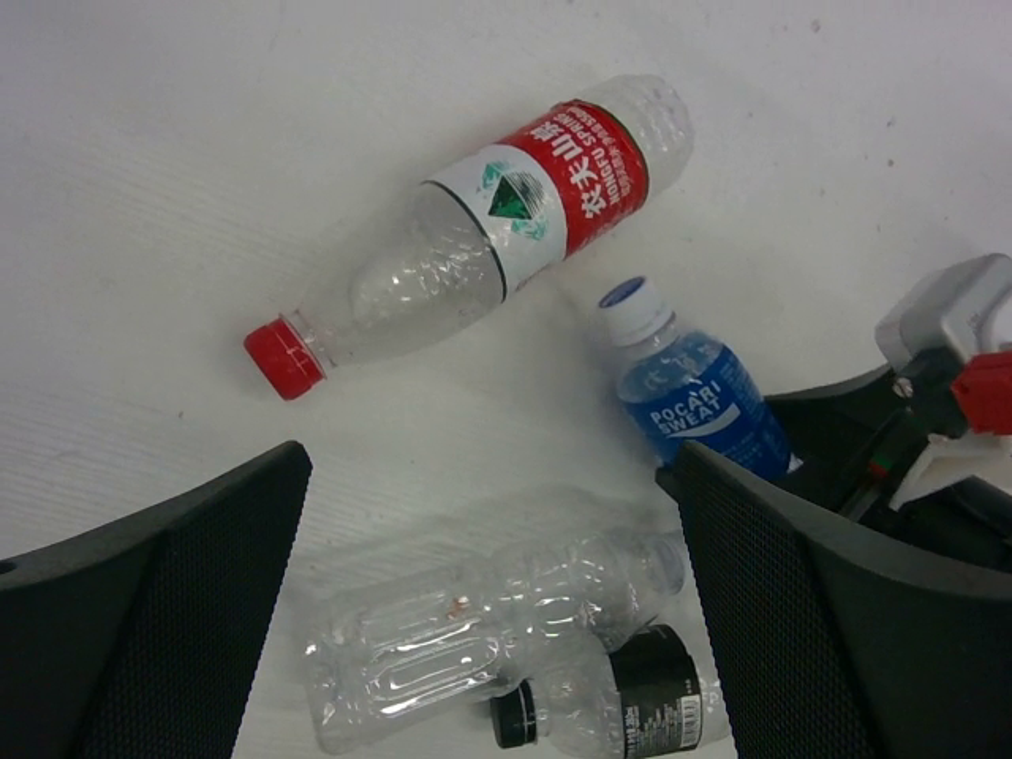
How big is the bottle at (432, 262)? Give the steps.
Real span ≈ 22.3 cm
Edges: (267, 376), (676, 95)
Span in pixels = √((676 − 267)² + (376 − 95)²) = 496 px
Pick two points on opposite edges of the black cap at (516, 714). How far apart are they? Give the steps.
Real span ≈ 2.2 cm
Edges: (492, 718), (535, 711)
Span in pixels = √((535 − 492)² + (718 − 711)²) = 44 px
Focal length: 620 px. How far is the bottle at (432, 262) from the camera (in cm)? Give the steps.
Distance from the camera = focal length × real span / span in pixels = 620 × 22.3 / 496 = 27.9 cm
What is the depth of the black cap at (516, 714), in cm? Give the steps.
Distance from the camera = focal length × real span / span in pixels = 620 × 2.2 / 44 = 31.0 cm
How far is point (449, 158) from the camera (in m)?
0.30
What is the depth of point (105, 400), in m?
0.25
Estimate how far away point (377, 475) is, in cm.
29.9
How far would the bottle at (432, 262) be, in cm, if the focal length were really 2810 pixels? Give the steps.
Distance from the camera = focal length × real span / span in pixels = 2810 × 22.3 / 496 = 126.3 cm
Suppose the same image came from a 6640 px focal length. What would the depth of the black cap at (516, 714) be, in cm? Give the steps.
Distance from the camera = focal length × real span / span in pixels = 6640 × 2.2 / 44 = 332.0 cm
